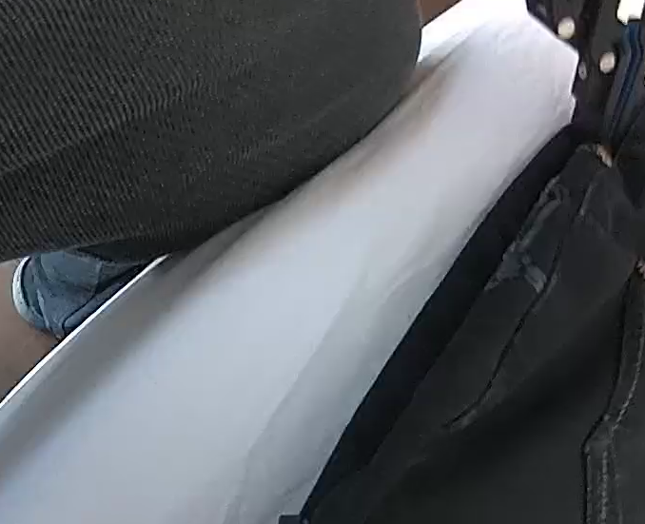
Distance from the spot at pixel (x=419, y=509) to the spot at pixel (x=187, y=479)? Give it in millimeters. 58
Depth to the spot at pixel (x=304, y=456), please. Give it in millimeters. 137
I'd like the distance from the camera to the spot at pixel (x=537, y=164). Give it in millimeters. 196
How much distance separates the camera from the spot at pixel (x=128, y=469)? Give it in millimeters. 128
